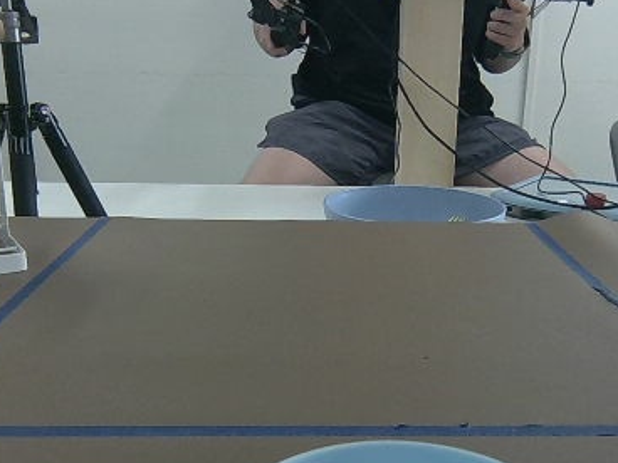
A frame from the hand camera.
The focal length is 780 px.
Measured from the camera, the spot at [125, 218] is 0.74 m away.
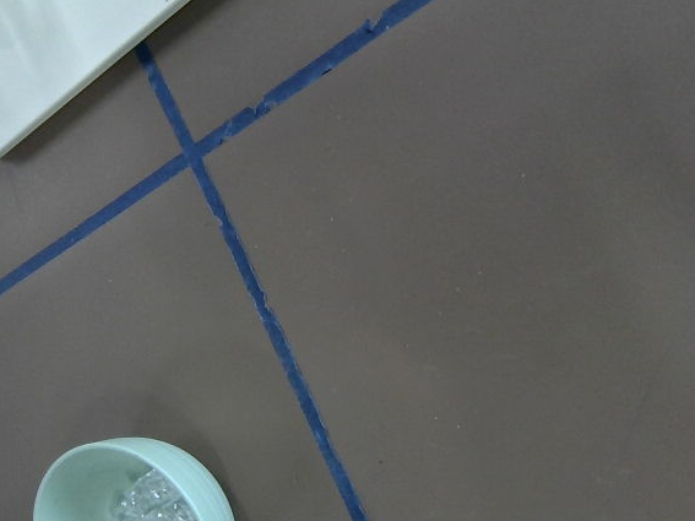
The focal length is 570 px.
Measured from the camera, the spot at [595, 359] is 0.28 m away.
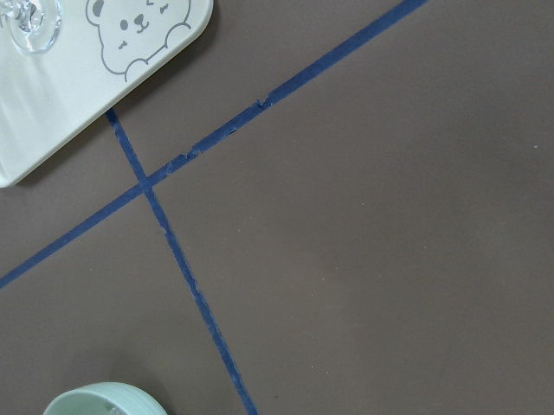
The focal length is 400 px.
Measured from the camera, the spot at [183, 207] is 0.35 m away.
